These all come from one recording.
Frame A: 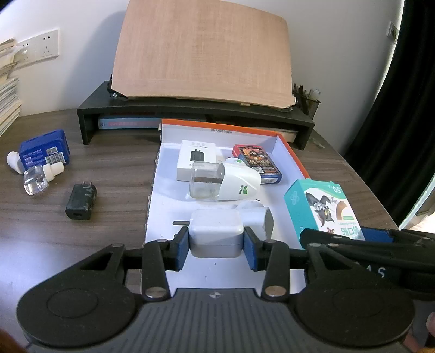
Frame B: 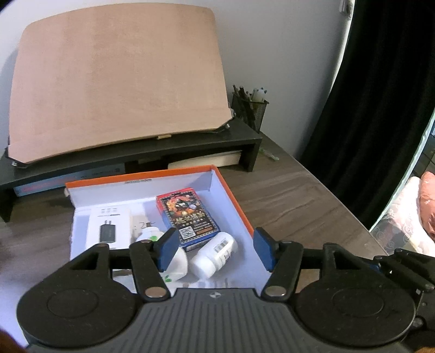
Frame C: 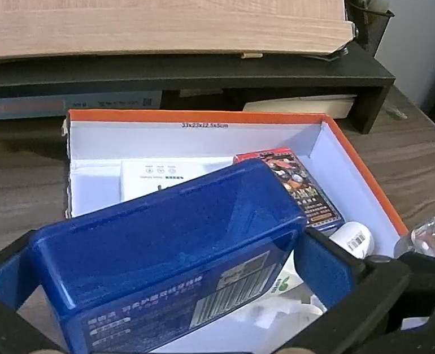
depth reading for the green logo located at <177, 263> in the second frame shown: 186 millimeters
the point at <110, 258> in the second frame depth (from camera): 82 millimeters
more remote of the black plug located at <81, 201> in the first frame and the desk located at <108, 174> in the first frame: The desk
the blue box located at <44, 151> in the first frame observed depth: 232 millimeters
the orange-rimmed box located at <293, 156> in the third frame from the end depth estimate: 329 millimeters
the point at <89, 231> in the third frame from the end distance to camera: 207 millimeters
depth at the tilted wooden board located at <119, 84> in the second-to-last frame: 257 millimeters
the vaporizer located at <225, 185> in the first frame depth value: 254 millimeters
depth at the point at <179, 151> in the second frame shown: 292 millimeters
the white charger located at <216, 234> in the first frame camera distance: 137 millimeters
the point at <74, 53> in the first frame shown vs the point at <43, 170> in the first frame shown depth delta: 124 millimeters
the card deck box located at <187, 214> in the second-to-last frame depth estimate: 261 millimeters
